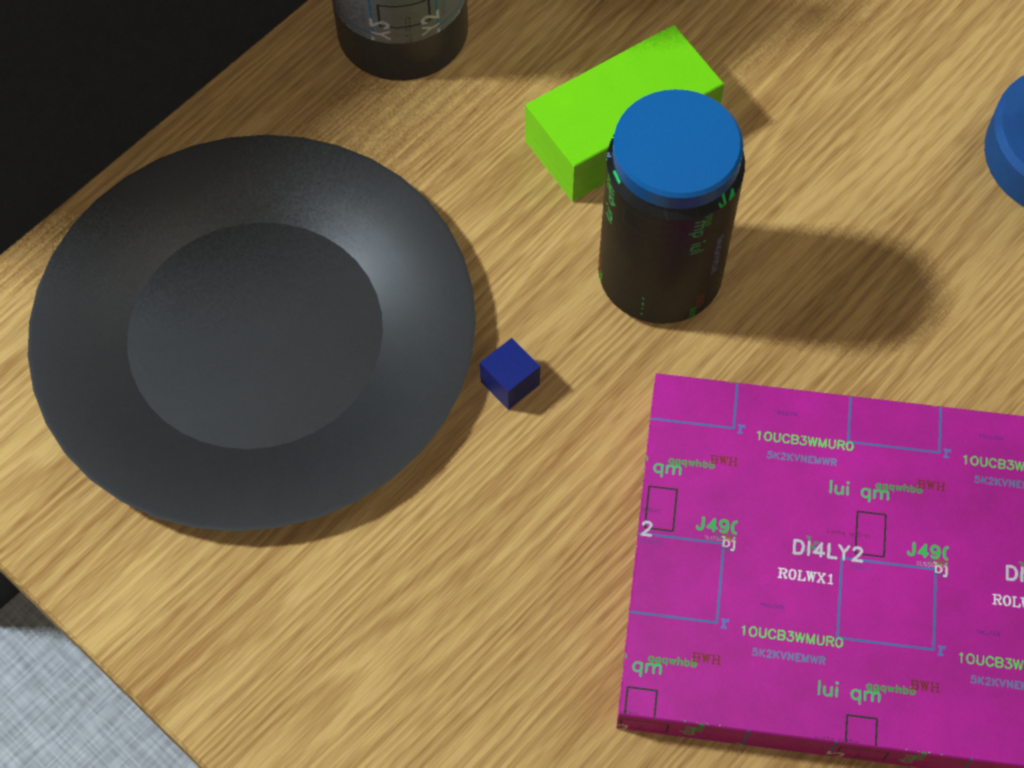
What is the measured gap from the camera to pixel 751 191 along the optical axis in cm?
111.3

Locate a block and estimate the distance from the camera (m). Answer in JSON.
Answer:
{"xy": [599, 100], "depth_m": 1.094}

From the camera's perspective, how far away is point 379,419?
3.392 ft

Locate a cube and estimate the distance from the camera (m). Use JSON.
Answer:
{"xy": [510, 373], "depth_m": 1.030}

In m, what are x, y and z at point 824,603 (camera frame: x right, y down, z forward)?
(0.171, 0.120, 0.962)

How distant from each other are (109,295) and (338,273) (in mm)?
140

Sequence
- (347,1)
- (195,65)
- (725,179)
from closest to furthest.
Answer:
1. (725,179)
2. (347,1)
3. (195,65)

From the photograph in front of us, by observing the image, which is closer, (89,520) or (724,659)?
(724,659)

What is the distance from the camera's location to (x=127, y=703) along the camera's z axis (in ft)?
6.013

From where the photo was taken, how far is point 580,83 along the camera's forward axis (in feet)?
3.608

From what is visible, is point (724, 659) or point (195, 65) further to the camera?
point (195, 65)

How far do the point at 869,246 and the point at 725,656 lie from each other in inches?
11.63

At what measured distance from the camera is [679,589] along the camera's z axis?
3.170 feet

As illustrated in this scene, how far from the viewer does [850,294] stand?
1080 mm

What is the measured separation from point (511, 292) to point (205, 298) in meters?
0.188

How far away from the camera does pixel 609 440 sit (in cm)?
103.8

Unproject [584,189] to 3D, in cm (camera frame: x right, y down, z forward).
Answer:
(4.6, -12.3, 110.6)

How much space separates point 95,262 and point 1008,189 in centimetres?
57.0

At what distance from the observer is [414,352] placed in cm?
105.3
